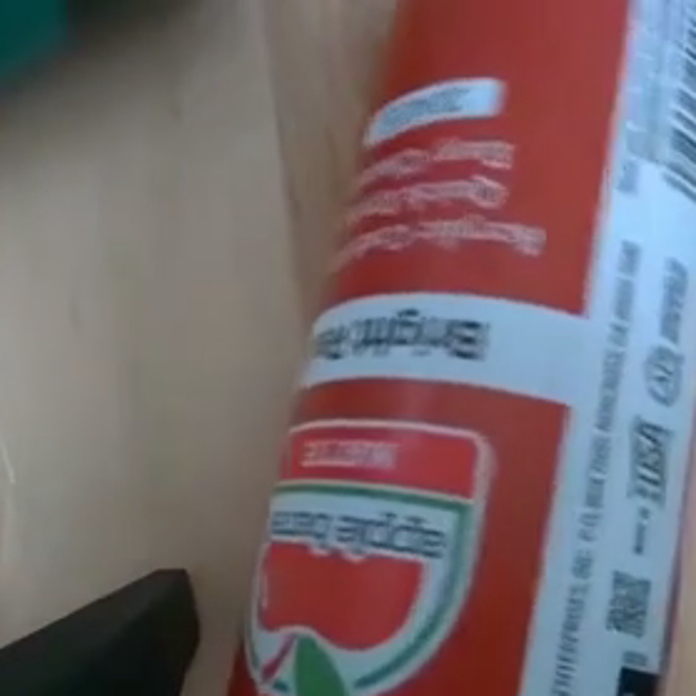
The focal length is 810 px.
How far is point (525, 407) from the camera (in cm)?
7.9
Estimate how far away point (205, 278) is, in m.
0.103
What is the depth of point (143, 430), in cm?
9.9
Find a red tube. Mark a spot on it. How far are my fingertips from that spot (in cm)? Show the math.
Where the fingertips would meet: pixel (466, 598), depth ≈ 11.0 cm
Red tube: pixel (450, 664), depth ≈ 7.5 cm
Forward = object depth - fingertip depth = 7.5 - 11.0 = -3.5 cm
Right of the fingertips ≈ -0.5 cm
Down from the fingertips ≈ 0.0 cm
Straight-line distance = √(forward² + right² + down²) = √((-3.5)² + (-0.5)² + 0.0²) = 3.5 cm
